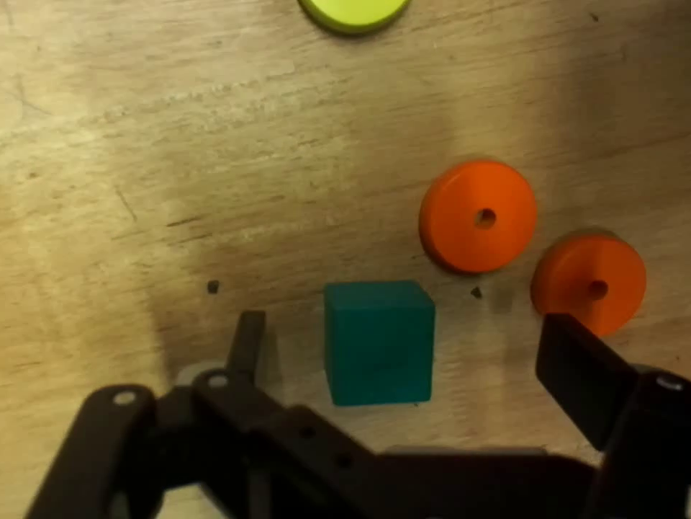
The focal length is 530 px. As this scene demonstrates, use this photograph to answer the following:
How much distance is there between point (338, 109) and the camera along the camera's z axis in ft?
0.546

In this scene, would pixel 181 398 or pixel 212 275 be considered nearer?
pixel 181 398

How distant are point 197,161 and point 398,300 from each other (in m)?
0.076

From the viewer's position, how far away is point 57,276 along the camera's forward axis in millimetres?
166

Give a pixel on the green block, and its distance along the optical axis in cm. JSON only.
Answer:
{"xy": [380, 346], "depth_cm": 16.0}

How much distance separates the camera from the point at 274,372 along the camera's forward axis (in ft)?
0.610

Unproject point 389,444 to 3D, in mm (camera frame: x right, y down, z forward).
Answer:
(16, 70, 201)

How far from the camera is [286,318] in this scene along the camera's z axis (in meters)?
0.181

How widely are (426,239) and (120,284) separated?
0.102 metres

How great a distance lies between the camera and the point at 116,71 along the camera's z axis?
15.3cm

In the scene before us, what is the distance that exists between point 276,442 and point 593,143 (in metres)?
0.150

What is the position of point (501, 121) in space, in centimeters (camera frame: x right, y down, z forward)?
(5.0, -4.5, 17.5)

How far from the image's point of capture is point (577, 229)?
189 mm

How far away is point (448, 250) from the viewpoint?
0.173 m

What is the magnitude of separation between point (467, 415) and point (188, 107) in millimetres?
148

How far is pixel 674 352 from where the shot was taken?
0.209 metres

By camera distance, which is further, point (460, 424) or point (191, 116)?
point (460, 424)

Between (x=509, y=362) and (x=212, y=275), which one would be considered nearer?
(x=212, y=275)
